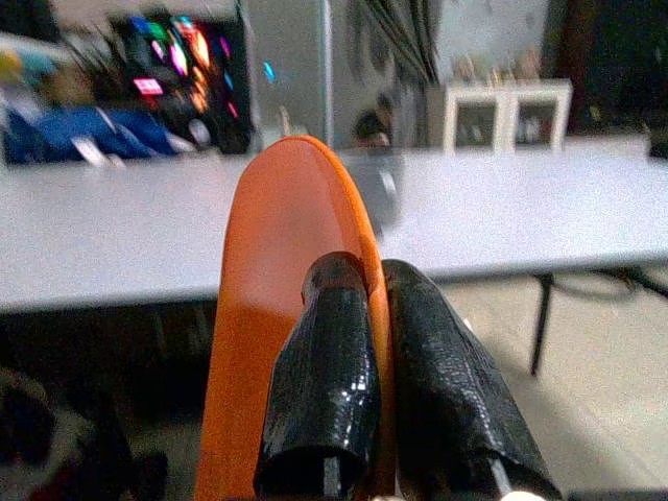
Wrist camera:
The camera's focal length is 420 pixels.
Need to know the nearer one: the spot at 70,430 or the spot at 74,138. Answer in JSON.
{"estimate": "spot at 70,430"}
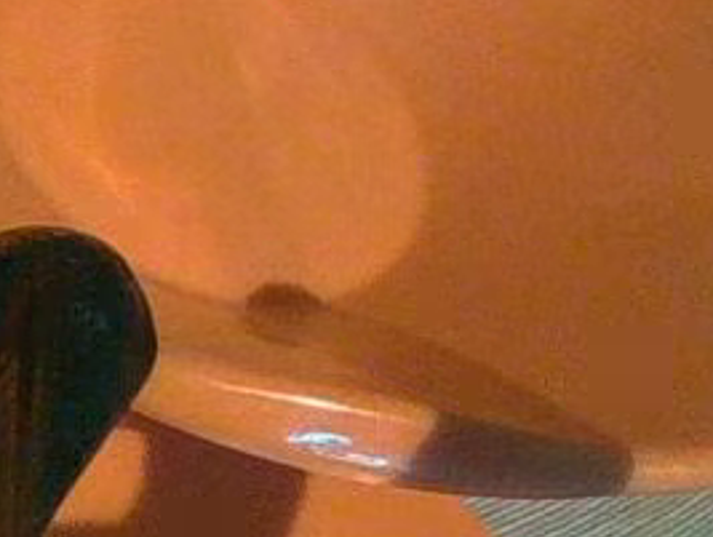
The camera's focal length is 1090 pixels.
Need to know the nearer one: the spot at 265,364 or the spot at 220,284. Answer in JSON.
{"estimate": "spot at 265,364"}
